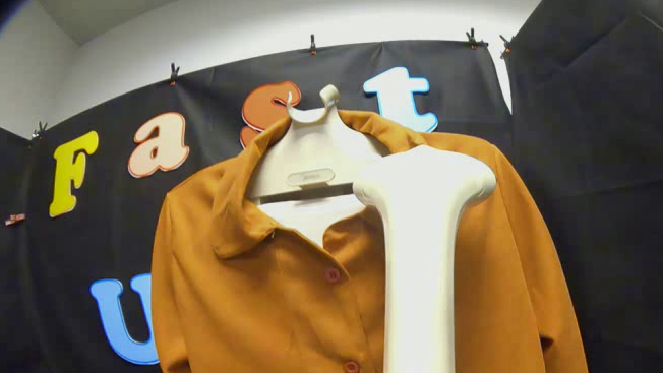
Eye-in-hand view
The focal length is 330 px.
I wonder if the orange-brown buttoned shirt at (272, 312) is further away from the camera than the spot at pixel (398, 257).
yes
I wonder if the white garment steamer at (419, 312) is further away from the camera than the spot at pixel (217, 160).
no
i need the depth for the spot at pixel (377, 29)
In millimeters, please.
1153 mm
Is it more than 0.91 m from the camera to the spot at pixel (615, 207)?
no
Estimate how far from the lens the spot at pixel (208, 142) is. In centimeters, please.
100.4 cm
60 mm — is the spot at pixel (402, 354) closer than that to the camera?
no
